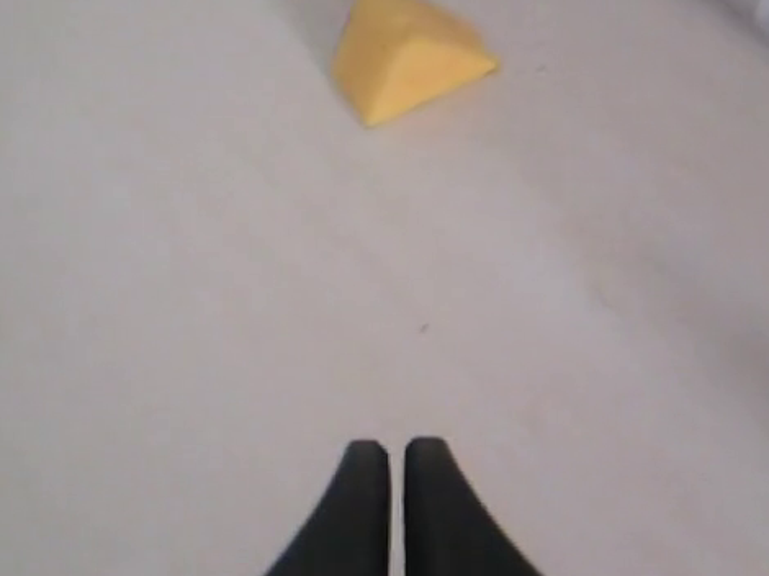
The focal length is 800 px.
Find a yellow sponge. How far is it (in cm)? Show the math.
Pixel: (408, 53)
Opposite edges: (332, 71), (453, 15)
Apparent size = sqrt((453 - 332)^2 + (71 - 15)^2) = 133 px
Real size: about 5.6 cm
Distance from the camera = focal length * real size / apparent size = 800 * 5.6 / 133 = 33.7 cm
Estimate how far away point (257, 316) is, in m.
0.29
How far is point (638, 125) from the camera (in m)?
0.34
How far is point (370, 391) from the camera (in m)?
0.28
